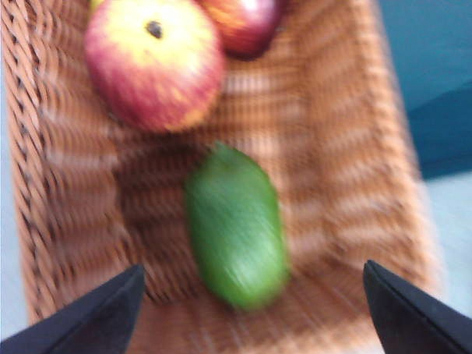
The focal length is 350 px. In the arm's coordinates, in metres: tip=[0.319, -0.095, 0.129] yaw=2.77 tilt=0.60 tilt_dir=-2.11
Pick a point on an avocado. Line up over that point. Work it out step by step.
Avocado: at (234, 230)
Going straight down, the gripper lands at: (245, 272)
Error right in the image ≈ -0.007 m
Error up in the image ≈ 0.020 m
Image right, in the arm's axes = (cos(yaw), sin(yaw)) = (cos(2.77), sin(2.77)) = (-0.932, 0.363)
Image up, in the arm's axes = (-sin(yaw), cos(yaw)) = (-0.363, -0.932)
Move = error right × image right + error up × image up = -0.007 × (-0.932, 0.363) + 0.020 × (-0.363, -0.932) = (-0.001, -0.021) m
New position = tip + move = (0.319, -0.095) + (-0.001, -0.021) = (0.318, -0.116) m
Distance to move = √((-0.001)² + (-0.021)²) = 0.021 m
Lined up before the move (within 0.02 m)? 0.021 ≥ 0.02, so no
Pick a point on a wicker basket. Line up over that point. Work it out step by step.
Wicker basket: at (31, 195)
Going straight down, the gripper lands at: (245, 272)
Error right in the image ≈ -0.097 m
Error up in the image ≈ 0.034 m
Image right, in the arm's axes = (cos(yaw), sin(yaw)) = (cos(2.77), sin(2.77)) = (-0.932, 0.363)
Image up, in the arm's axes = (-sin(yaw), cos(yaw)) = (-0.363, -0.932)
Move = error right × image right + error up × image up = -0.097 × (-0.932, 0.363) + 0.034 × (-0.363, -0.932) = (0.078, -0.067) m
New position = tip + move = (0.319, -0.095) + (0.078, -0.067) = (0.397, -0.162) m
Distance to move = √(0.078² + (-0.067)²) = 0.103 m
Lined up before the move (within 0.02 m)? 0.103 ≥ 0.02, so no
